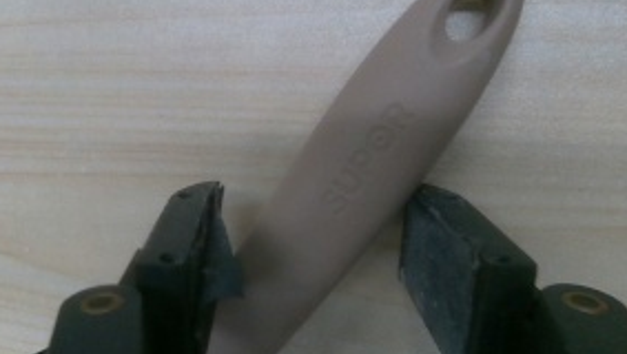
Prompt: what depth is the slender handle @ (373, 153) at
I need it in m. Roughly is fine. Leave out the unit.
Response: 0.09

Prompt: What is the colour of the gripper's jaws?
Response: Black

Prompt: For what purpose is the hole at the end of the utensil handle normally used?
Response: Hanging the utensil up

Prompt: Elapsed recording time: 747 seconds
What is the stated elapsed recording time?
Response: 747 seconds

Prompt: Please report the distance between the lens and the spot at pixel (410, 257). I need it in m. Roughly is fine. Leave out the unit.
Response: 0.10

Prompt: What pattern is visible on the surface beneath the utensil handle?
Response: Light wood grain

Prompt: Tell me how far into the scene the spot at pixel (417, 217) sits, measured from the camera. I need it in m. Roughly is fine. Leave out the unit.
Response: 0.09

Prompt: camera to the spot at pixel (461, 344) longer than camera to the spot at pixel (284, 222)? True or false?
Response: False

